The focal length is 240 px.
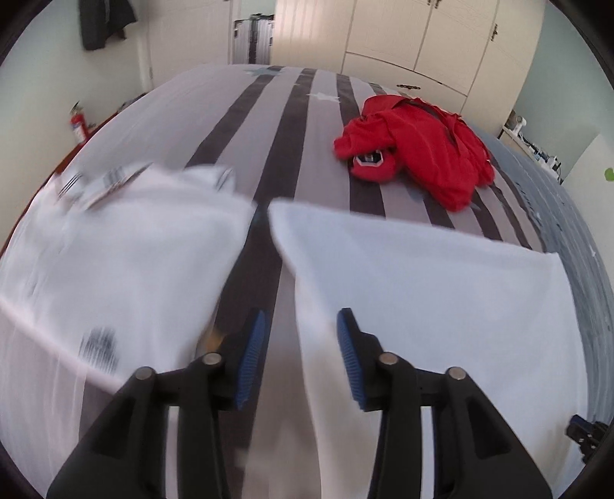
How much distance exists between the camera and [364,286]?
0.606ft

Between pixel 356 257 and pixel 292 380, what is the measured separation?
0.113 meters

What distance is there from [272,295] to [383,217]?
0.147 meters

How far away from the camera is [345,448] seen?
0.362ft

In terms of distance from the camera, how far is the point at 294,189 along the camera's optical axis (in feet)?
0.812

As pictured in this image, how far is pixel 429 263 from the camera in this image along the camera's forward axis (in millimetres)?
202

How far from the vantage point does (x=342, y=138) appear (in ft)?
0.935

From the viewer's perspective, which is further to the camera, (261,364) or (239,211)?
(239,211)

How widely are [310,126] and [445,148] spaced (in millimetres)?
207

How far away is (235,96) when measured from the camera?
15.58 inches

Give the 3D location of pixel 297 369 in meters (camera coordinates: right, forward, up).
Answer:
(-0.003, 0.147, -0.080)

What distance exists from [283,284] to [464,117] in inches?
63.33

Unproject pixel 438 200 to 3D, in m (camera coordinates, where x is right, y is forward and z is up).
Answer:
(0.183, 0.277, 0.068)

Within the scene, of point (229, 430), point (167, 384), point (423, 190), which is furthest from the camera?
point (423, 190)

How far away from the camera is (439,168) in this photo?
25.5 centimetres

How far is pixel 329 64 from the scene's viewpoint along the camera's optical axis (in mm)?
971

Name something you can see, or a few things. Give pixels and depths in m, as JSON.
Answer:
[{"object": "crumpled red garment", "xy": [415, 154], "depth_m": 0.247}, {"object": "striped bed", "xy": [292, 127], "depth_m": 0.329}, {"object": "large white garment", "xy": [422, 288], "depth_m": 0.184}, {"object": "folded white garment", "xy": [115, 250], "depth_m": 0.155}]

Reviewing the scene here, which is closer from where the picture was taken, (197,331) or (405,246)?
(197,331)
